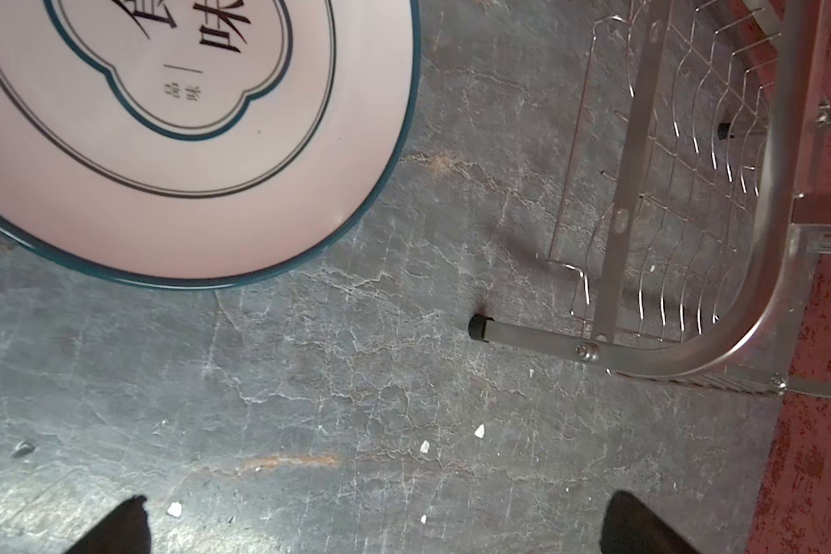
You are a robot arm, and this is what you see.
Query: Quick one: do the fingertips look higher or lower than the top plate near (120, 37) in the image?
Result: lower
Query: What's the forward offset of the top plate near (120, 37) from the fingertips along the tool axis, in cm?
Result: 11.9
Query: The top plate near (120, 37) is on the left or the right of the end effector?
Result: left
